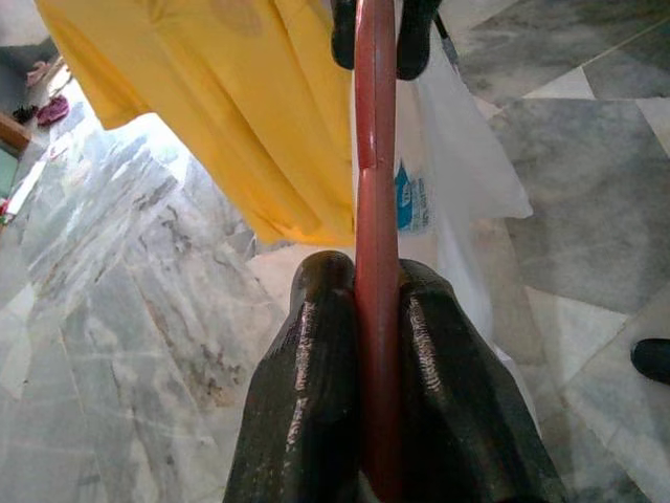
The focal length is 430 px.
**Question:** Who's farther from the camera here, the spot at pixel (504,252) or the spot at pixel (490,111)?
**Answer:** The spot at pixel (490,111).

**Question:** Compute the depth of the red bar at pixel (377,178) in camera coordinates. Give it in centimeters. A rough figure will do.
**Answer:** Roughly 8 centimetres.

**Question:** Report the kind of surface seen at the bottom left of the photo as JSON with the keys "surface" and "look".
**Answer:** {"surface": "floor", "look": "grey and white marble"}

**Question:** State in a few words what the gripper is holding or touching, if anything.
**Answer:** a long reddish bar

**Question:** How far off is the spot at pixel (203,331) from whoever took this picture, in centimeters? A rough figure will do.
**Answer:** Roughly 108 centimetres.

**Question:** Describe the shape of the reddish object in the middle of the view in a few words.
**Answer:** long, thin and straight

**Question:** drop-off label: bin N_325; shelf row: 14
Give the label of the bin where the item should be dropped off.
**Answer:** N_325

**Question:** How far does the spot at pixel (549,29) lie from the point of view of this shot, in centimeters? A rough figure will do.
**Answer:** Roughly 106 centimetres.

